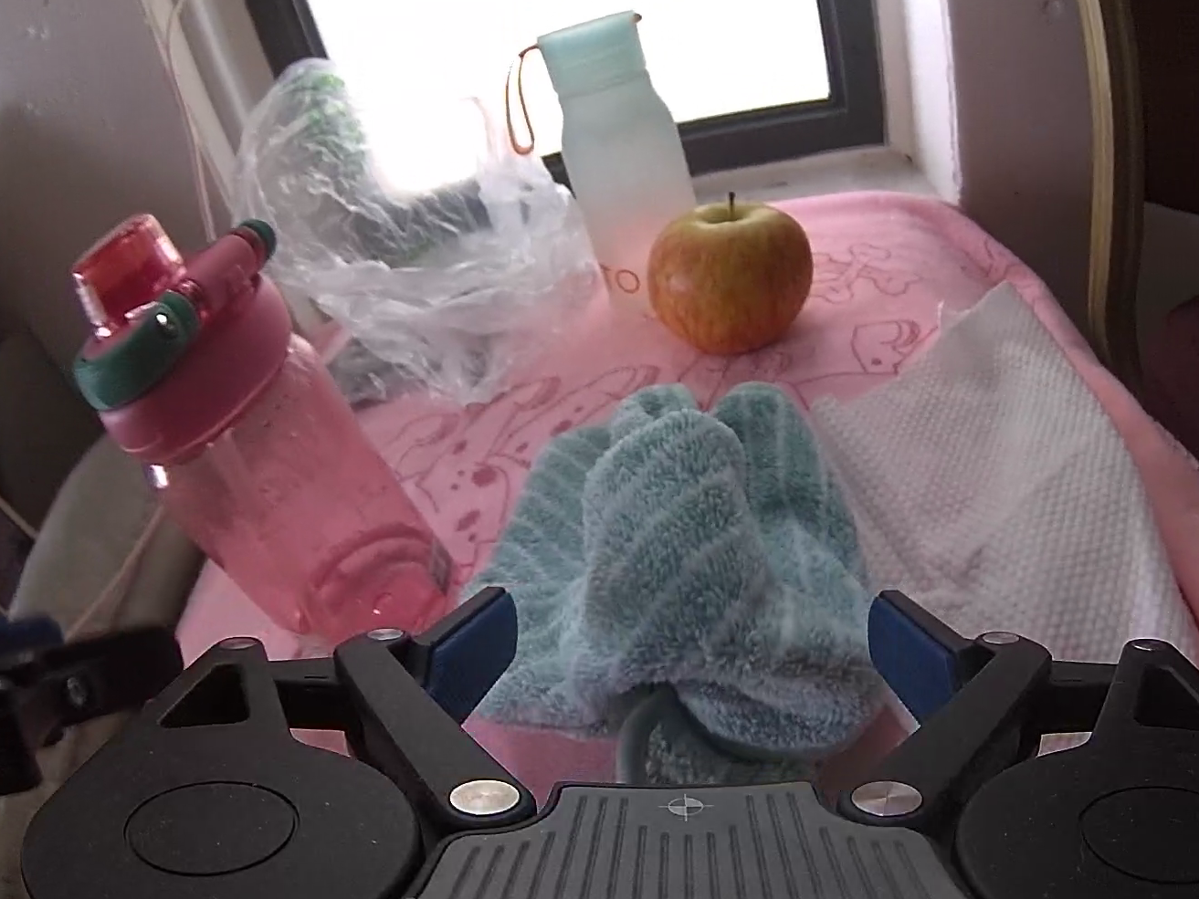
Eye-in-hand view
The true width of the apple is 7.7cm.
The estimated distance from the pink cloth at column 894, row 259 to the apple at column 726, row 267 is 12.5cm.
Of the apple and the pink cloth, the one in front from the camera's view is the apple.
